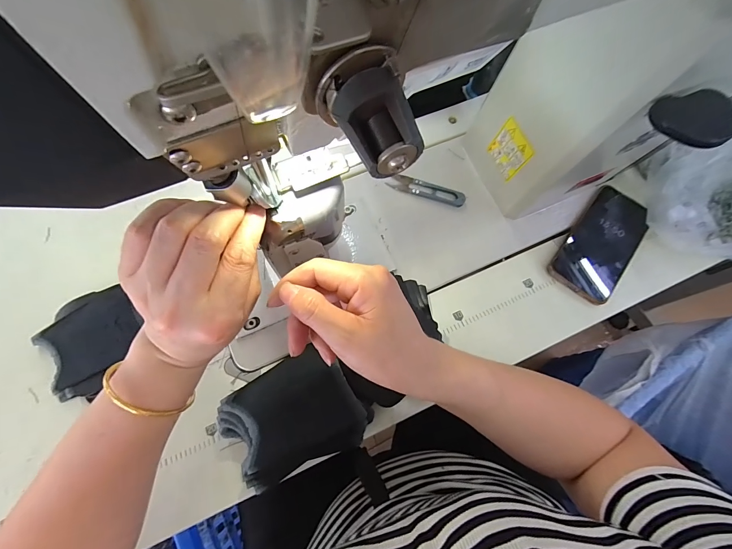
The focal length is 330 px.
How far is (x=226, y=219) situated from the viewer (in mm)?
196

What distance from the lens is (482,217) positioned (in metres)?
0.43

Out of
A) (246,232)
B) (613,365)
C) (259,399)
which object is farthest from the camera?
(613,365)

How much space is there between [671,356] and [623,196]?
12.59 inches

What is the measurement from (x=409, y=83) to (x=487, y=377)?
20.0cm

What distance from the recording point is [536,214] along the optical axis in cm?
44.1

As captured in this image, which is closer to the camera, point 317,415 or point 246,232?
point 246,232

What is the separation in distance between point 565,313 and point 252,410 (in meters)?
0.37

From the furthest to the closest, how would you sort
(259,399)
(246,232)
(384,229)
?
(384,229) > (259,399) > (246,232)

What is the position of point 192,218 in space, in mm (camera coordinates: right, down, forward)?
(-97, -31, 186)

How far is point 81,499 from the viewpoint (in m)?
0.21

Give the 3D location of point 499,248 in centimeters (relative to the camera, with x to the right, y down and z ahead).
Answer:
(17.0, -3.3, 42.2)

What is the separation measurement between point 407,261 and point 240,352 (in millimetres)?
222

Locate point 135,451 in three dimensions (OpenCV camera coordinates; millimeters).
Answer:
(-160, 123, 230)

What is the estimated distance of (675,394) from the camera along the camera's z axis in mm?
643

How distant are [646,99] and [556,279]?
217mm

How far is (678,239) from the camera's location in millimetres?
397

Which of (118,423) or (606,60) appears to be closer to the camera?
(118,423)

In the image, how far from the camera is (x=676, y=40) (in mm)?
200

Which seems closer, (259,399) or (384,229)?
(259,399)

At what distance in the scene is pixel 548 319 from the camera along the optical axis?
395 millimetres

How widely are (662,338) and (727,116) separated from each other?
18.90 inches

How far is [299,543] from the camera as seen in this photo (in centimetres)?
41.4
